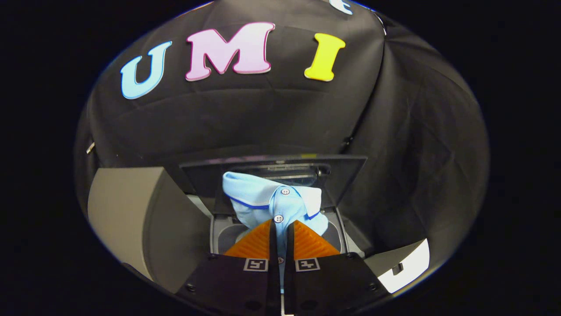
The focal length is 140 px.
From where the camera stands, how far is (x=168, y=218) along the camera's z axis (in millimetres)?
186

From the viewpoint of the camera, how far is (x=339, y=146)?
88.2cm

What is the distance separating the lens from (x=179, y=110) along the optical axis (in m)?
0.49

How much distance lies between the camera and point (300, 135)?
76.3 centimetres

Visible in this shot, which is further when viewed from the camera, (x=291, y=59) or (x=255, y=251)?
(x=291, y=59)

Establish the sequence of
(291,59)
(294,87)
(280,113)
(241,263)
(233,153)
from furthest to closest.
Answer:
(233,153) → (280,113) → (294,87) → (291,59) → (241,263)

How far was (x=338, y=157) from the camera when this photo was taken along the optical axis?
0.26 meters

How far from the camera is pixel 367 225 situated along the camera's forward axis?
788 mm

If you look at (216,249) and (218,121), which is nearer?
(216,249)

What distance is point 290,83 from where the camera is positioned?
0.53 meters

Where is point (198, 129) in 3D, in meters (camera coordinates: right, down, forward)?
(-0.410, -0.194, 0.592)

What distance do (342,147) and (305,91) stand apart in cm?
50.5

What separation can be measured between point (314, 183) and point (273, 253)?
23.2cm

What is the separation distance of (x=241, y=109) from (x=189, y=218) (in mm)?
531

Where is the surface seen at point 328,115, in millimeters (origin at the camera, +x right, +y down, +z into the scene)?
(235, -293, 691)

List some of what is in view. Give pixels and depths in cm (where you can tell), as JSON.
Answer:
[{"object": "washing machine lid", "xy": [346, 175], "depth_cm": 30.7}, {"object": "large grey block", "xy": [131, 210]}, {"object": "white panel", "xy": [407, 267]}, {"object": "light blue polo shirt", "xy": [271, 202]}]

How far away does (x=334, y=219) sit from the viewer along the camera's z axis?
0.38 metres

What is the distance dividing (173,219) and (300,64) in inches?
28.24
